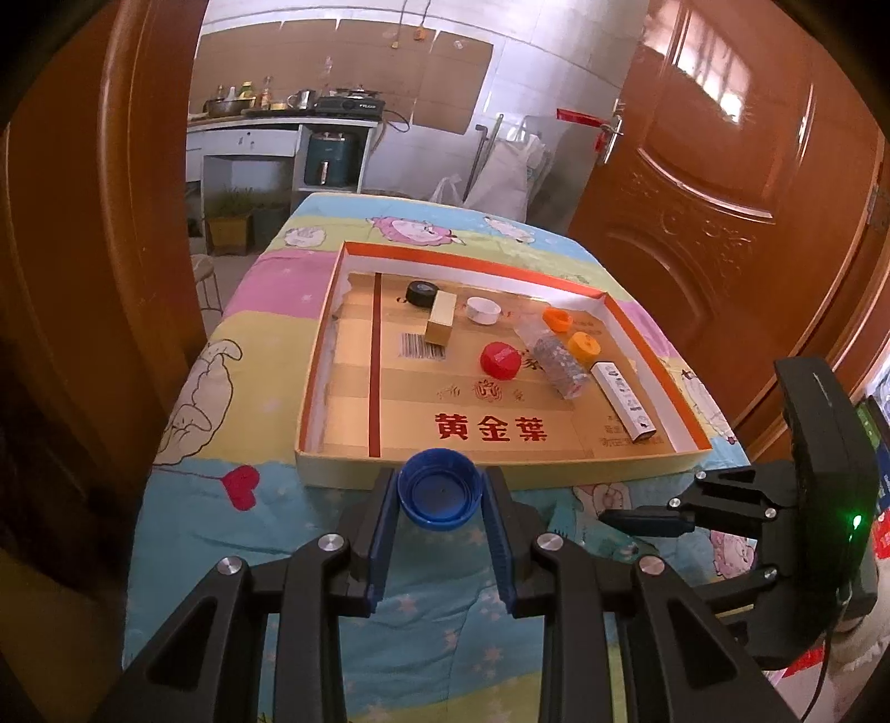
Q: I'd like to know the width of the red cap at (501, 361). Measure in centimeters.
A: 3.0 cm
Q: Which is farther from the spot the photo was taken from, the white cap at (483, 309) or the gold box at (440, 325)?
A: the white cap
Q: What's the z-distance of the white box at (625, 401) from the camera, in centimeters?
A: 25.3 cm
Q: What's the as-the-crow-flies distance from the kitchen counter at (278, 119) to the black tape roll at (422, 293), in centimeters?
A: 147.9 cm
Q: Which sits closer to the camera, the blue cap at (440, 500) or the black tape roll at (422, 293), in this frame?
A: the blue cap
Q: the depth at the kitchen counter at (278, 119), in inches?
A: 39.7 in
